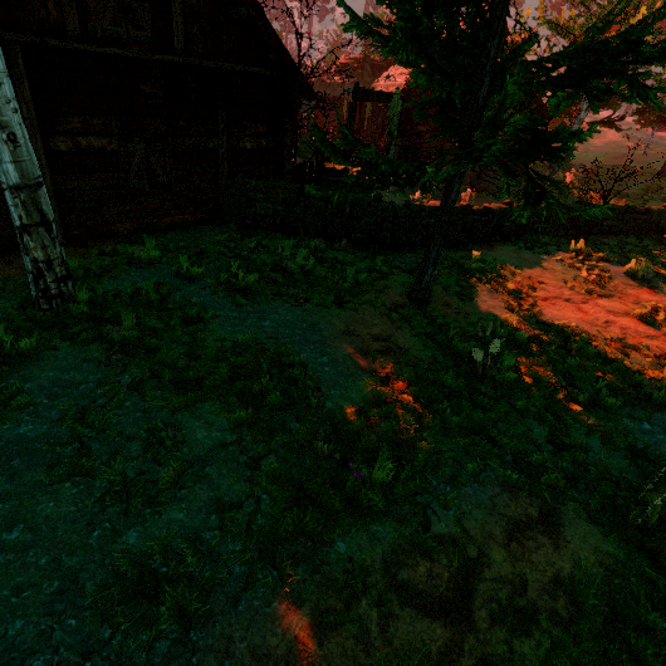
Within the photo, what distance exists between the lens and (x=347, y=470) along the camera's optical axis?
4.18 meters

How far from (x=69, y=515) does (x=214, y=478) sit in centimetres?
124

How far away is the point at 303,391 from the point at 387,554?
212cm

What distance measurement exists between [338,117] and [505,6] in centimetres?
260

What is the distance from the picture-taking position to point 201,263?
27.5 ft

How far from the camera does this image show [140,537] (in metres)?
3.44

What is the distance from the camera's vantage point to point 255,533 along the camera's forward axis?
367cm

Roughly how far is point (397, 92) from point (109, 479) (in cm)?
1842

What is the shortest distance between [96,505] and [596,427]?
6047mm

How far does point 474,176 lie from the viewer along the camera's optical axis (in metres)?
19.5

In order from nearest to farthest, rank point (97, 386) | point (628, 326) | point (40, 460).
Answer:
point (40, 460)
point (97, 386)
point (628, 326)

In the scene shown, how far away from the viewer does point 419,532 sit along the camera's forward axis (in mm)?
3932

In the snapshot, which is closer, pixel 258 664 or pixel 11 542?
pixel 258 664

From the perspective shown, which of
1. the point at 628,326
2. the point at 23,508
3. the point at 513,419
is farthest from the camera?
the point at 628,326

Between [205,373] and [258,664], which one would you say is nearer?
[258,664]

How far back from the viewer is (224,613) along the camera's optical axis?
313 centimetres

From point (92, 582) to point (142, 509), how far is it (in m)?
0.64

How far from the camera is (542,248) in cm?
1195

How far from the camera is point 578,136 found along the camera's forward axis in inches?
186

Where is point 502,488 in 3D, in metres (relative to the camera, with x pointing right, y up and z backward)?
(1.88, -1.72, -4.60)

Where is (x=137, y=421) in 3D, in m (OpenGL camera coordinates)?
(-2.19, -0.98, -4.46)

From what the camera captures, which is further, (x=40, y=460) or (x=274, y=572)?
(x=40, y=460)

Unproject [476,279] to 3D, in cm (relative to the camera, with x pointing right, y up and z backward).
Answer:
(334, 127, -946)
